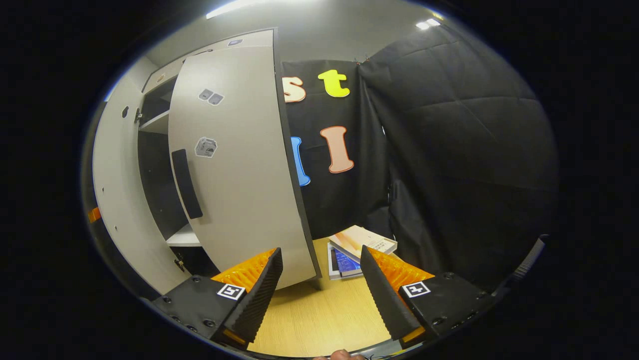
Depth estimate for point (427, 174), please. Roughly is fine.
About 66 cm.
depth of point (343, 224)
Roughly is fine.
The camera is 97 cm from point (343, 224).
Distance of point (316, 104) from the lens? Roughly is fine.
I'd say 81 cm.
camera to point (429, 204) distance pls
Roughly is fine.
Close to 69 cm.
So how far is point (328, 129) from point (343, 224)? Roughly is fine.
They're about 66 cm apart.
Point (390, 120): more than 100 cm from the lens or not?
No.
